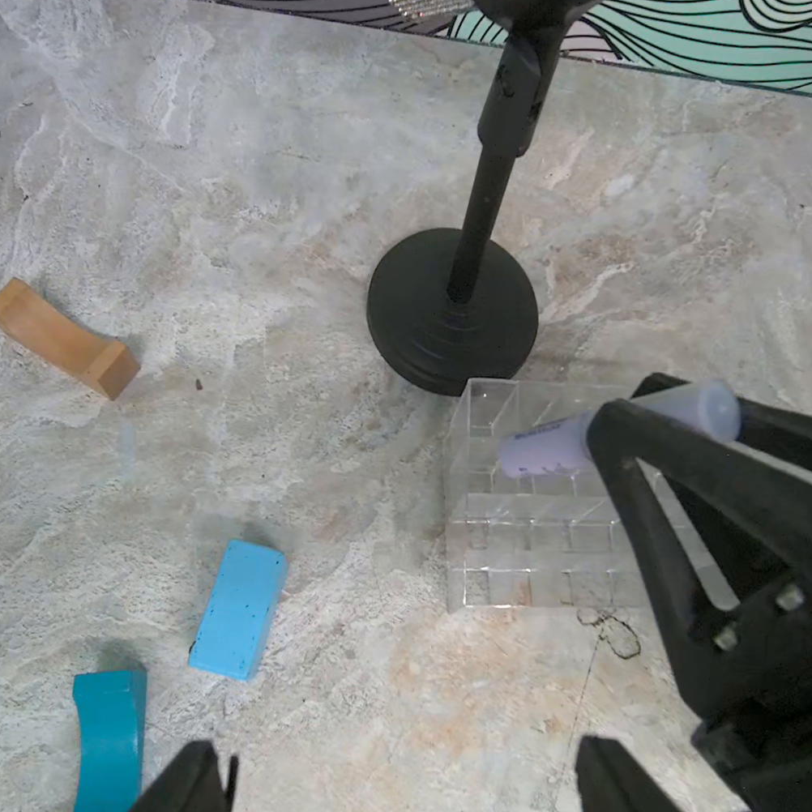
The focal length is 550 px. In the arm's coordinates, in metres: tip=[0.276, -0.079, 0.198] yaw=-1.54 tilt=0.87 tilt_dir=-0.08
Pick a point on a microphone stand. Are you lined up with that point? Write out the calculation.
Microphone stand: at (445, 313)
Spot straight below the gripper: (351, 723)
Error right in the picture ≈ 0.049 m
Error up in the picture ≈ 0.217 m
Picture right, in the arm's axes = (cos(yaw), sin(yaw)) = (cos(-1.54), sin(-1.54)) = (0.031, -1.000)
Picture up, in the arm's axes = (-sin(yaw), cos(yaw)) = (1.000, 0.031)
Move = error right × picture right + error up × picture up = 0.049 × (0.031, -1.000) + 0.217 × (1.000, 0.031) = (0.219, -0.042) m
Goal = tip + move = (0.276, -0.079) + (0.219, -0.042) = (0.495, -0.121) m
Length of the move = √(0.219² + (-0.042)²) = 0.223 m
Lined up (within 0.02 m)? 0.223 ≥ 0.02, so no
